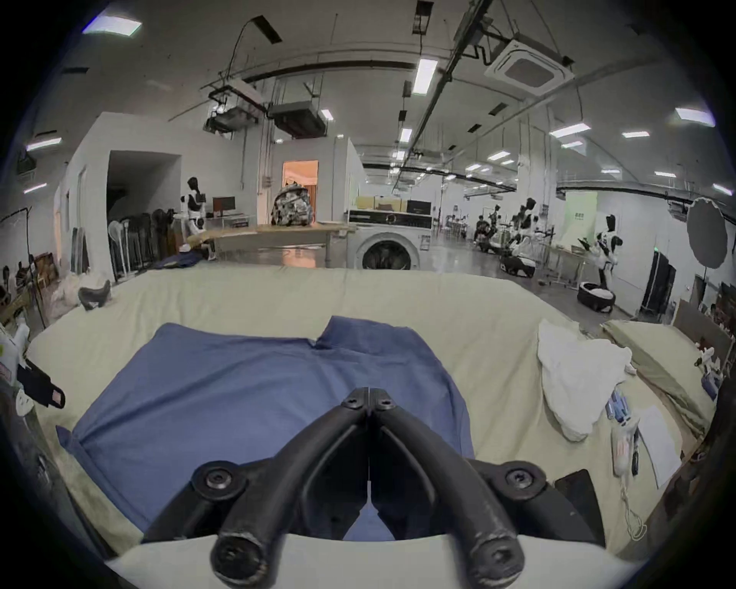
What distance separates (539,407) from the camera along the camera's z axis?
0.867ft

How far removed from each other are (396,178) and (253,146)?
16.342 feet

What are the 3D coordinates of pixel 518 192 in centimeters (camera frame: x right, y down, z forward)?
(460.6, -312.7, 517.3)

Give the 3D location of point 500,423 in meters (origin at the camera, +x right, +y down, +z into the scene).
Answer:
(0.201, 0.196, 0.253)

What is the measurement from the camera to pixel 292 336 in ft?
1.490

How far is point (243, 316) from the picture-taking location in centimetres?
51.1

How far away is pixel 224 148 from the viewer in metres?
4.191

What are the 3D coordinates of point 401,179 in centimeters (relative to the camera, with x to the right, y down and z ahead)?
(121.1, -417.7, 716.2)

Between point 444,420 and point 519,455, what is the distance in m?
0.128

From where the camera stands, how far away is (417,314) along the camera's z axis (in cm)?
58.5

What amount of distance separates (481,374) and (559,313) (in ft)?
1.993

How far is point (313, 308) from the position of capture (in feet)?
1.921

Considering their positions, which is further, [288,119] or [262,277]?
[288,119]

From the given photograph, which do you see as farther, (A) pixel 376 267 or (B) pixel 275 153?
(B) pixel 275 153

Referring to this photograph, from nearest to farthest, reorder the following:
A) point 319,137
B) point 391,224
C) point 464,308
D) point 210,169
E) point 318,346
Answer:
point 318,346, point 464,308, point 391,224, point 210,169, point 319,137

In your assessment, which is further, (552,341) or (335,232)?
(335,232)

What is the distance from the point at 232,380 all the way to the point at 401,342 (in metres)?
0.328

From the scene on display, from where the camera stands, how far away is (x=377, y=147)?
691.2 cm

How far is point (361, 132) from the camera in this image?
6.481 m

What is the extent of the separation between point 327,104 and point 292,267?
778.2 cm

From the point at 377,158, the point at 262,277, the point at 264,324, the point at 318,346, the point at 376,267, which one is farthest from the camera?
the point at 377,158

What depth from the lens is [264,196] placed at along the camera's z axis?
218.61 inches

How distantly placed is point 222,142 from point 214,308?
6407 millimetres
